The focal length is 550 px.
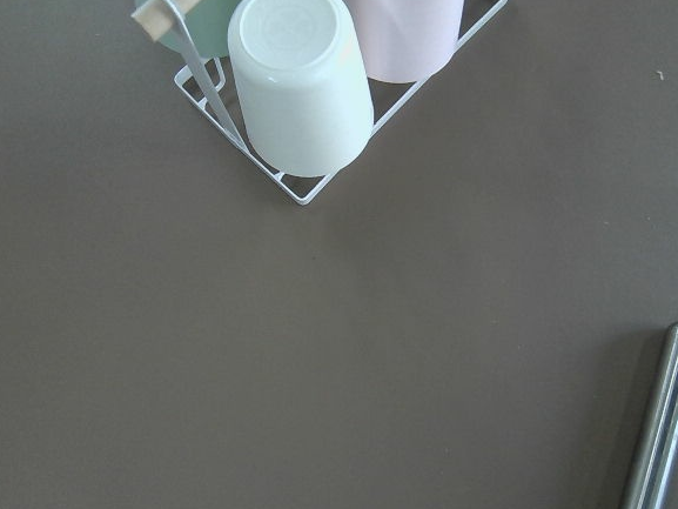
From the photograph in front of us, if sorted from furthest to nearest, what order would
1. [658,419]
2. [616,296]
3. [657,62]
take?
[657,62] → [616,296] → [658,419]

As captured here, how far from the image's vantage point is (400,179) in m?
0.405

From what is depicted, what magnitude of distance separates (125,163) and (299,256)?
5.80 inches

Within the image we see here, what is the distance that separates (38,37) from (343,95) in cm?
29.6

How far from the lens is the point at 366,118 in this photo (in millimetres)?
303

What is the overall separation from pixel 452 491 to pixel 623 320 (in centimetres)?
17.2

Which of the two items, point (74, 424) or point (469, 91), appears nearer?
point (74, 424)

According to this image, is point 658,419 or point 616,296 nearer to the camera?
point 658,419

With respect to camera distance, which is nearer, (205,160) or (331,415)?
(331,415)

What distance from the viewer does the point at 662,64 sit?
41.5 centimetres

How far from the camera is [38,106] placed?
417 millimetres

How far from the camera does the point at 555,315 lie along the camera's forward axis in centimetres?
38.8

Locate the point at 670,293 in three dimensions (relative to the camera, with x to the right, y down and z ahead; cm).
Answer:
(23.9, 2.8, 38.9)

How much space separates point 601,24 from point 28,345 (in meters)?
0.488

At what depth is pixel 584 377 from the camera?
38.2 centimetres

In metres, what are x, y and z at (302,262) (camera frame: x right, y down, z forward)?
(-0.026, 0.006, 0.397)

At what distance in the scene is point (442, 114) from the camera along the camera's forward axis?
411 millimetres

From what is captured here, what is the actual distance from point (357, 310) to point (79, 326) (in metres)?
0.199

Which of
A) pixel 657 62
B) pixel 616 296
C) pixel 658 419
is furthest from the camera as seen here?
pixel 657 62

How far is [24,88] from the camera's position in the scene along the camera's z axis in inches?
16.51

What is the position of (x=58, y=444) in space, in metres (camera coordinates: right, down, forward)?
(-0.195, 0.132, 0.381)

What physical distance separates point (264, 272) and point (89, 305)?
127 millimetres

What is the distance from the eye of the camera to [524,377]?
382 millimetres
